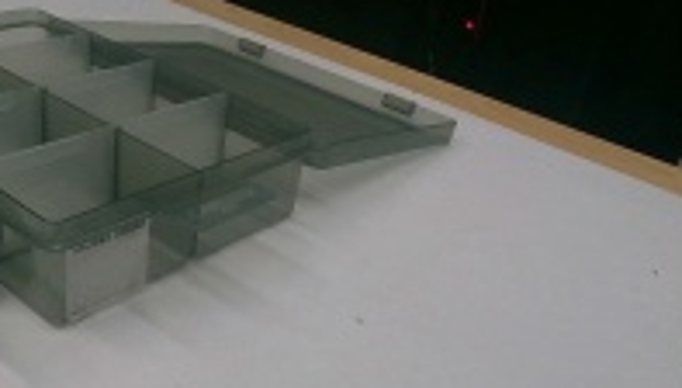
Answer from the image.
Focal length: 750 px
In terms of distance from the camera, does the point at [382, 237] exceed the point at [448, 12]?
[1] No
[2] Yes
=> 1
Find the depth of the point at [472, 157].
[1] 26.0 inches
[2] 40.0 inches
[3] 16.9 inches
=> 3
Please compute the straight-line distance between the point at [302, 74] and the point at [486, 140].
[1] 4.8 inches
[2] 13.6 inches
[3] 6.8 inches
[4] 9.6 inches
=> 1
